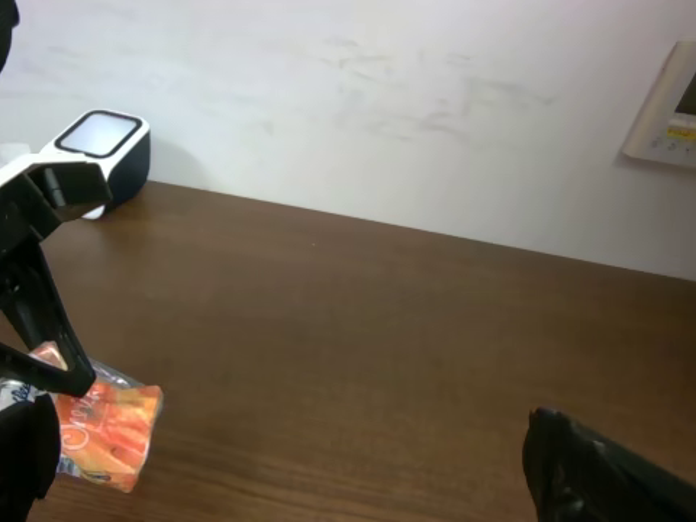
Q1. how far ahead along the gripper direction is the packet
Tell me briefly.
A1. About 4.6 inches, forward only.

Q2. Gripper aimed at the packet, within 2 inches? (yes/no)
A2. no

